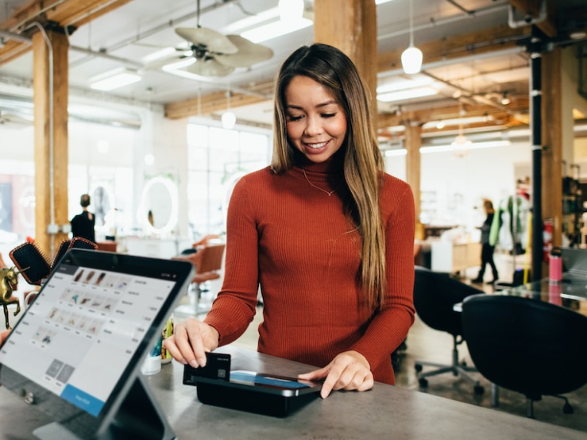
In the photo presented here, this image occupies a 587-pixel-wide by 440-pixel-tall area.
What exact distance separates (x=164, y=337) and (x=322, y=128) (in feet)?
2.18

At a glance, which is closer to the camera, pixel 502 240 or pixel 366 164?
pixel 366 164

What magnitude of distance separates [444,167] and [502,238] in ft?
27.7

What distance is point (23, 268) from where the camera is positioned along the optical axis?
1329 millimetres

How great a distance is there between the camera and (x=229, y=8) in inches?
257

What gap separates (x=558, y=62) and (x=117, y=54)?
6.66m

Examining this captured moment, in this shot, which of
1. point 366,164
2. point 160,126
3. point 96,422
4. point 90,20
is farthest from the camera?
point 160,126

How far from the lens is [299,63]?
1.29m

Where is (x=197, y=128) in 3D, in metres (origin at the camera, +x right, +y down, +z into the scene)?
(-2.61, -2.48, 13.89)

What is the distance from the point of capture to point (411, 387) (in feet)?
12.6

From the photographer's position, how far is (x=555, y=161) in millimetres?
7171

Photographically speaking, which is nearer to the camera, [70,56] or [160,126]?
[70,56]

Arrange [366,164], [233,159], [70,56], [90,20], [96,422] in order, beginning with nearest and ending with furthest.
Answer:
[96,422], [366,164], [90,20], [70,56], [233,159]

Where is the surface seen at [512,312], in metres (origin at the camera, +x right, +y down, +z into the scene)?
(1.09, 0.46, 2.66)

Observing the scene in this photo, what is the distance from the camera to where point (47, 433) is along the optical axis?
0.76 meters

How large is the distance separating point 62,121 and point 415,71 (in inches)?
169

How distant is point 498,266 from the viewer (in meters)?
13.1

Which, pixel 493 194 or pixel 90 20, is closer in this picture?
pixel 90 20

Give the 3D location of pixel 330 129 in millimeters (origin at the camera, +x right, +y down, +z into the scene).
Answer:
(92, -225, 1302)

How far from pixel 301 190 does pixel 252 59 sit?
3758 mm

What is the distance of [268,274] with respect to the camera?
1.39m

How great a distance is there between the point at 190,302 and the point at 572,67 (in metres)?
6.76

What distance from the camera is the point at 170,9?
668 centimetres
